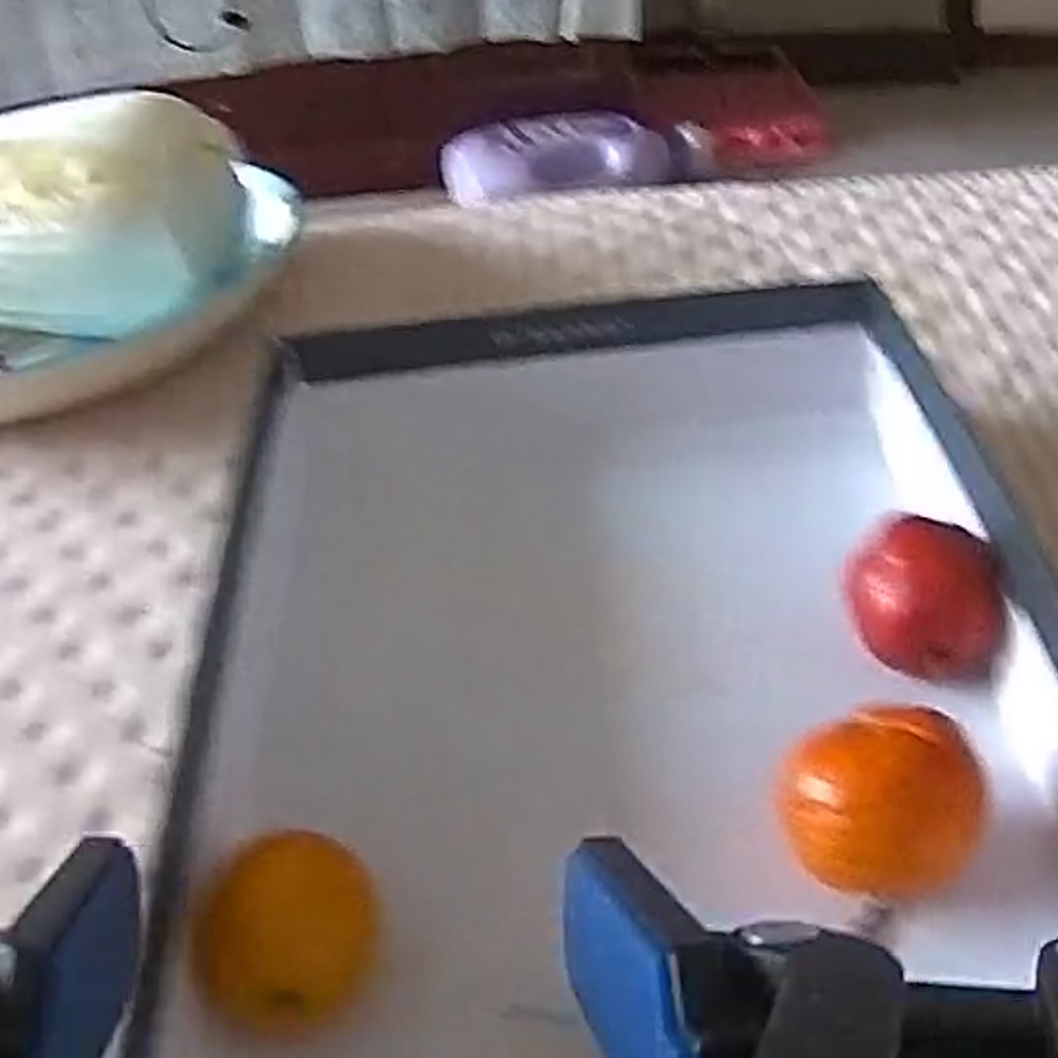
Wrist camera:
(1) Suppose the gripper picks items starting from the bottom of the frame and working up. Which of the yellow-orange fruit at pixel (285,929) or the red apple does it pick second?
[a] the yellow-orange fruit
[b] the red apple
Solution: [b]
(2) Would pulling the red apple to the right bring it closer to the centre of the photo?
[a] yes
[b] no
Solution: [b]
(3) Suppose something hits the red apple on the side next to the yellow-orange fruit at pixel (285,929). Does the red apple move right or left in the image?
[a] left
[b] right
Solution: [b]
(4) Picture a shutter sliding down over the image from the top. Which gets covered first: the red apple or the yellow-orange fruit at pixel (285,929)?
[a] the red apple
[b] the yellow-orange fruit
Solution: [a]
